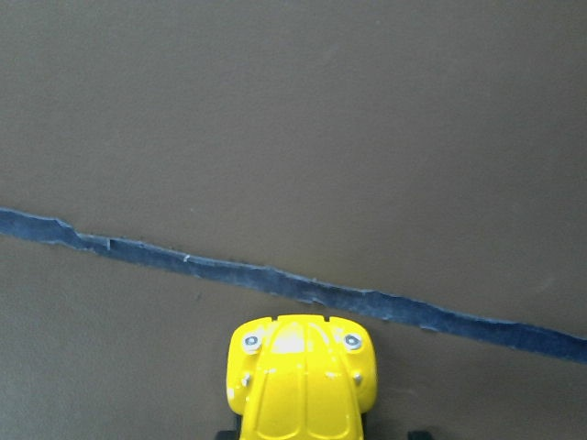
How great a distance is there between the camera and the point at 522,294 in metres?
0.150

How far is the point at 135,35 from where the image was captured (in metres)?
0.136

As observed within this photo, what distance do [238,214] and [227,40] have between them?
5.6cm

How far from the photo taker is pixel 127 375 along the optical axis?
0.500ft

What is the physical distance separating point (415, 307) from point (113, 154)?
11.6 cm

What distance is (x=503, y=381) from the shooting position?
0.155 m

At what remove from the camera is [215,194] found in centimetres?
14.3

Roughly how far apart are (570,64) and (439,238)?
0.232ft

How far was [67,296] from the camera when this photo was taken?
5.82 inches

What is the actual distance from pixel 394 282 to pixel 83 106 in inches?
4.72

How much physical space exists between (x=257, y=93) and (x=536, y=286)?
0.117m

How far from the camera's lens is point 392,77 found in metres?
0.139

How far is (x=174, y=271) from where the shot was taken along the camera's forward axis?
147mm

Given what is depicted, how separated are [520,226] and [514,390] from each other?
6.1cm

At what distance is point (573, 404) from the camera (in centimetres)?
15.6

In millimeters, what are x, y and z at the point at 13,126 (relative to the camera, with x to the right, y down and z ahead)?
(-92, -31, 139)

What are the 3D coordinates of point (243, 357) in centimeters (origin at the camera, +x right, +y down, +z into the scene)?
(-1.6, 4.3, 13.4)

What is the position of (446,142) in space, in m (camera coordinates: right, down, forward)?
(0.051, -0.026, 0.142)
